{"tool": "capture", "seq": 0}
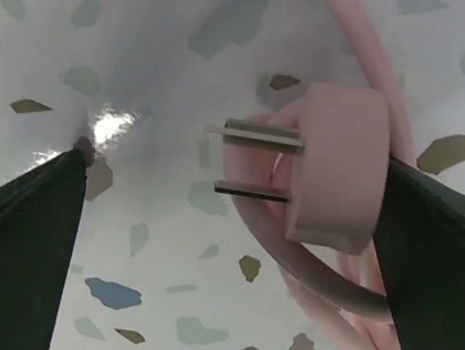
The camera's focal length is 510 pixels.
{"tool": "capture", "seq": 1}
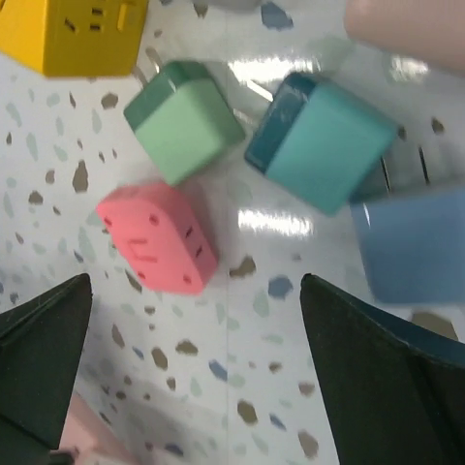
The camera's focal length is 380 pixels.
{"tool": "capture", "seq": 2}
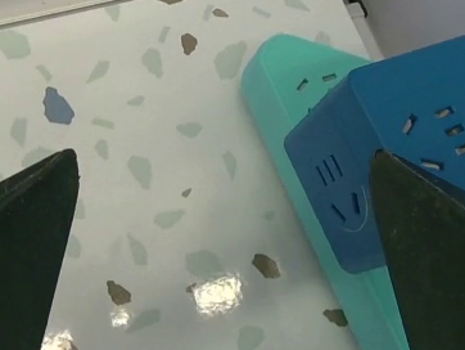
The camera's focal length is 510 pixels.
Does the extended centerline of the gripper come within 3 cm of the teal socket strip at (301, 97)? no
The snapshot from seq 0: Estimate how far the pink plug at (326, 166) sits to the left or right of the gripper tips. right by 2.3 cm
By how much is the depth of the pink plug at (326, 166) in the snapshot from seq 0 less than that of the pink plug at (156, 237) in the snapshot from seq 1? 8.6 cm
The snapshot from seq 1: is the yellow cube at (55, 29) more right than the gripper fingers no
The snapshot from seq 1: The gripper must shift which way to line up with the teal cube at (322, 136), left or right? right
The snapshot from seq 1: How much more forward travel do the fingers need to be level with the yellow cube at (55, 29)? approx. 8.1 cm
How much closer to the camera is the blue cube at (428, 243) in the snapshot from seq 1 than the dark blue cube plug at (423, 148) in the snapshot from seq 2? 2.8 cm
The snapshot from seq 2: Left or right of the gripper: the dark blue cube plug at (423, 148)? right
